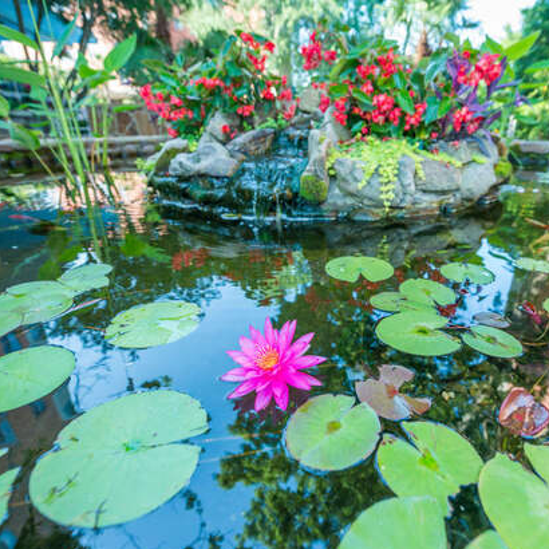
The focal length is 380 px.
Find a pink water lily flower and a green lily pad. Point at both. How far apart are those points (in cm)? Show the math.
Pink water lily flower: at (272, 364), depth ≈ 57.0 cm
Green lily pad: at (119, 459), depth ≈ 47.4 cm
Gap in the image plane ≈ 20.1 cm
Depth gap = 57.0 - 47.4 = 9.6 cm
Total distance = √(gap in the image plane² + depth gap²) = √(20.1² + 9.6²) = 22.3 cm
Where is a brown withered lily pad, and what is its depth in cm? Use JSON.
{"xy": [391, 394], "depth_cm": 57.0}
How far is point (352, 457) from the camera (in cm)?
48.9
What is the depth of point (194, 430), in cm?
51.2
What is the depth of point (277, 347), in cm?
58.3
